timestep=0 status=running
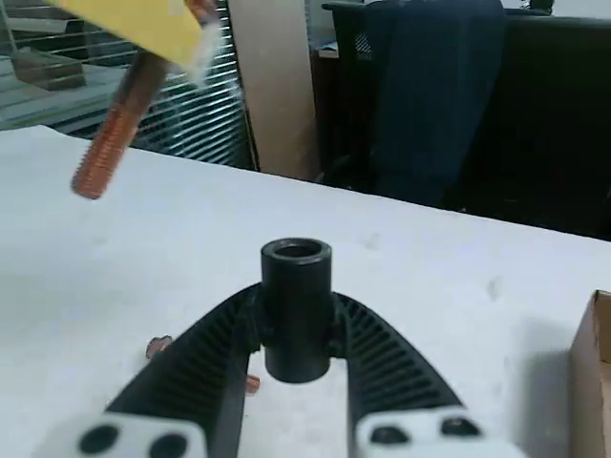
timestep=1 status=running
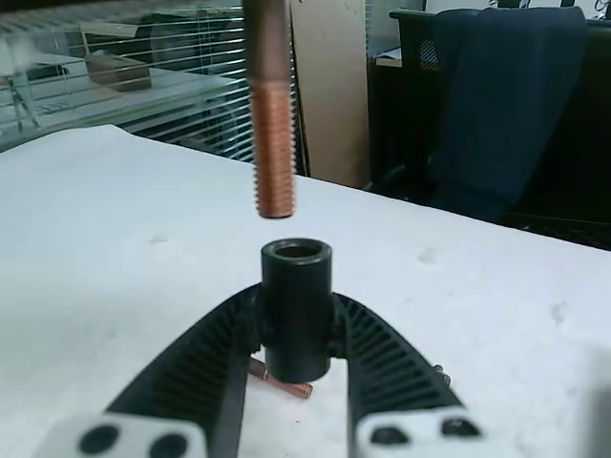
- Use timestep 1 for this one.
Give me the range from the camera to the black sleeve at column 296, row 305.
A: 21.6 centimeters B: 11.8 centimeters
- B: 11.8 centimeters
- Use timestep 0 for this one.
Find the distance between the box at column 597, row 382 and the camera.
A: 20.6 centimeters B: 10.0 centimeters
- A: 20.6 centimeters
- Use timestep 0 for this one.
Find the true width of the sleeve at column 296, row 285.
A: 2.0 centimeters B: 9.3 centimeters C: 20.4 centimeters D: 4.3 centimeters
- A: 2.0 centimeters
